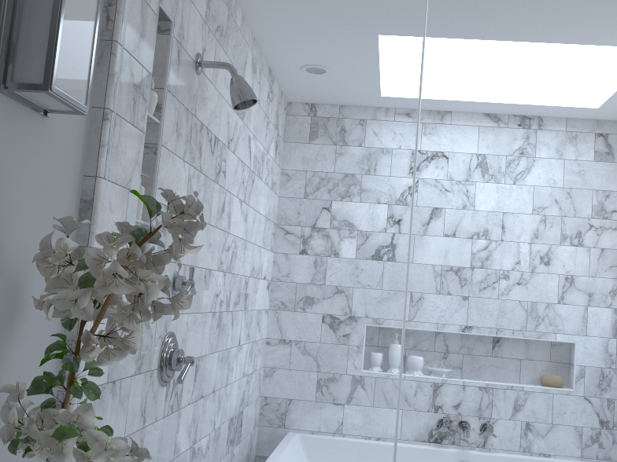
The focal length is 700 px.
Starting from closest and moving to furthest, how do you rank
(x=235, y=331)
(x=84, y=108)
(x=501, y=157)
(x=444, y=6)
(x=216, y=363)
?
1. (x=84, y=108)
2. (x=216, y=363)
3. (x=235, y=331)
4. (x=444, y=6)
5. (x=501, y=157)

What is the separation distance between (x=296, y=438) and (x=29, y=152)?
4.44 m

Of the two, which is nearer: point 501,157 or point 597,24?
point 597,24

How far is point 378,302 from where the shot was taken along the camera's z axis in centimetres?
592

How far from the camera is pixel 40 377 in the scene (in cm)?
122

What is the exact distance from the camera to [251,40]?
253 inches

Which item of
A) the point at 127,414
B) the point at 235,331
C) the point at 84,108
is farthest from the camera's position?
the point at 235,331

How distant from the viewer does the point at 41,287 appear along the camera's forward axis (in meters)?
1.47

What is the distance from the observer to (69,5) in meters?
1.31

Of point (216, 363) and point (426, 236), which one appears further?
point (426, 236)

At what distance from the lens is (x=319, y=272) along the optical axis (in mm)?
6191

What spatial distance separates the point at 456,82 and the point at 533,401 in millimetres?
3048

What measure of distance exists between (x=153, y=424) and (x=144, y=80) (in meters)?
2.61

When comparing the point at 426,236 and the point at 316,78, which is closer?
the point at 426,236

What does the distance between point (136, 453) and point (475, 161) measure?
5.63 m

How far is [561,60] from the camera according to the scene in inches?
255

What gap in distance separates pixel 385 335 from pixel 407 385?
514 mm

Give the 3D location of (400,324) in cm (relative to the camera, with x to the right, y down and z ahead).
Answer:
(77, 77, 578)

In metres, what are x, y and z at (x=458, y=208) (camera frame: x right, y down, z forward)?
(1.34, -0.20, 6.21)

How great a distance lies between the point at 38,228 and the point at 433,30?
5.17 m

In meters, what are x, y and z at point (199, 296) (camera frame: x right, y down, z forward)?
(-0.79, 0.48, 5.09)

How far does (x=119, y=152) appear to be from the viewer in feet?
16.7

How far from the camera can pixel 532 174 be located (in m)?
6.23
